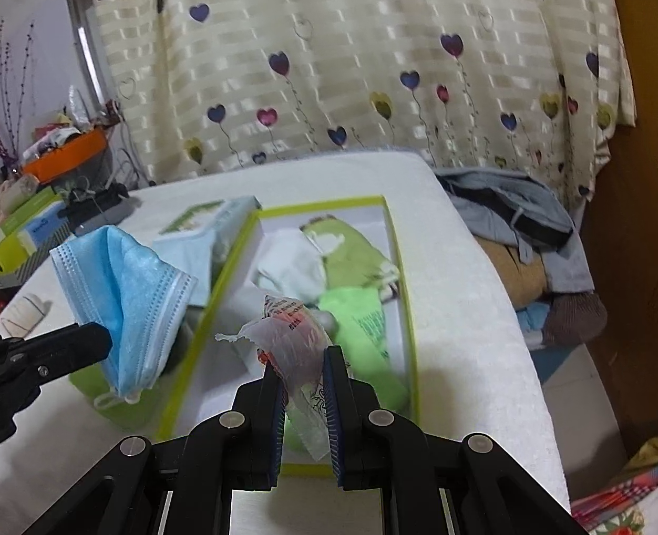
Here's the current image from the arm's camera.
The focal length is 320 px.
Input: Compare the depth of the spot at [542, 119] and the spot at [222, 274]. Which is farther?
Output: spot at [542, 119]
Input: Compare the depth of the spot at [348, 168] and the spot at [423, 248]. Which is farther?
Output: spot at [348, 168]
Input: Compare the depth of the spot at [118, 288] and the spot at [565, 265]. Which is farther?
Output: spot at [565, 265]
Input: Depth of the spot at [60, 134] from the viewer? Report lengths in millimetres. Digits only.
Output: 633
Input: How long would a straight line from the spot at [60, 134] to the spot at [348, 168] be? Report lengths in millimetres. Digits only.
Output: 835
